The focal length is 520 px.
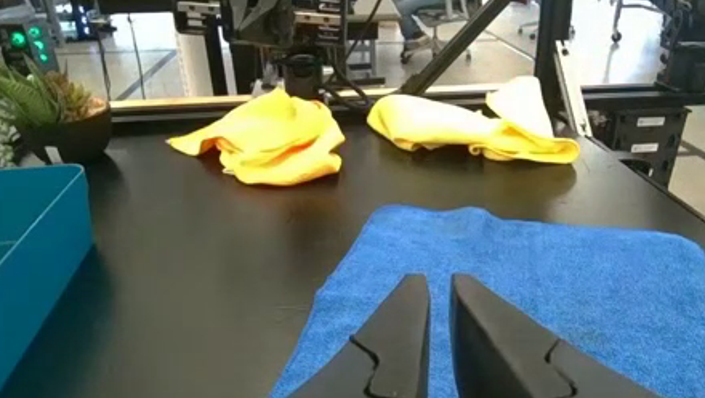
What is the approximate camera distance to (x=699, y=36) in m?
0.716

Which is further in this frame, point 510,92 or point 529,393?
point 510,92

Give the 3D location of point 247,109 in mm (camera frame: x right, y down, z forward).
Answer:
(-125, -107, 642)

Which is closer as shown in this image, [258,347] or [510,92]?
[258,347]

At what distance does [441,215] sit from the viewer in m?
0.478

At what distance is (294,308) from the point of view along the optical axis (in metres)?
0.375

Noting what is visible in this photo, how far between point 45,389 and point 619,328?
0.362m

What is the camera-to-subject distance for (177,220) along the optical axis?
1.654 feet

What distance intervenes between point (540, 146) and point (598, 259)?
202 millimetres

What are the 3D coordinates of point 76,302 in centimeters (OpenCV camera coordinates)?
(-20.5, 7.7, 39.8)

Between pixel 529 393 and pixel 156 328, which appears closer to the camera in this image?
pixel 529 393

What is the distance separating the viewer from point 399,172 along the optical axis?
578 mm

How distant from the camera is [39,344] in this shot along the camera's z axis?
14.09 inches

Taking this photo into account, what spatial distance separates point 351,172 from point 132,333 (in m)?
0.293

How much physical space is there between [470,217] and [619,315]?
15.7cm

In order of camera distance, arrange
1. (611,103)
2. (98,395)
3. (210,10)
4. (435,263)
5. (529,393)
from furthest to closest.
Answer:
(611,103) > (210,10) > (435,263) > (98,395) > (529,393)

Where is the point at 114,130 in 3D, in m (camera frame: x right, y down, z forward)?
(-0.329, -0.094, 0.748)

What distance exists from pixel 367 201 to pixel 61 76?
38.2 centimetres

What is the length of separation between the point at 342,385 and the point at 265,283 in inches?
13.91

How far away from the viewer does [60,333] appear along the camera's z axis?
0.367m

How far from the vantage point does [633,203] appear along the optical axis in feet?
1.598

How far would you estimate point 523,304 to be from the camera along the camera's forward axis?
14.14 inches

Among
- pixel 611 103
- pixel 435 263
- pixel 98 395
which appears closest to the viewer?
pixel 98 395
